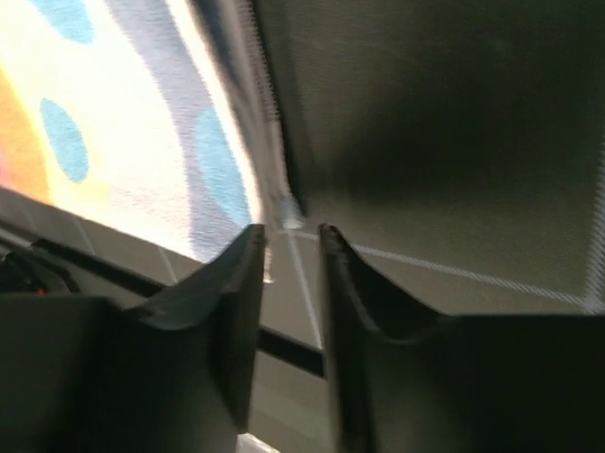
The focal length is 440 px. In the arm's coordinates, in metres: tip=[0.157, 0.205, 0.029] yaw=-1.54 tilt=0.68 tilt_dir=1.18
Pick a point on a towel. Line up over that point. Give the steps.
Towel: pixel (80, 68)
Where the gripper would land: (319, 209)
Error right in the image ≈ -0.103 m
Error up in the image ≈ 0.037 m
Image right, in the arm's axes = (cos(yaw), sin(yaw)) = (cos(-1.54), sin(-1.54)) = (0.031, -1.000)
Image up, in the arm's axes = (-sin(yaw), cos(yaw)) = (1.000, 0.031)
Move = error right · image right + error up · image up = -0.103 · (0.031, -1.000) + 0.037 · (1.000, 0.031) = (0.034, 0.104) m
Goal = tip + move = (0.157, 0.205) + (0.034, 0.104) = (0.191, 0.309) m
Length of the move = √(0.034² + 0.104²) = 0.109 m
Lined up to begin with (within 0.02 m)? 0.109 ≥ 0.02, so no
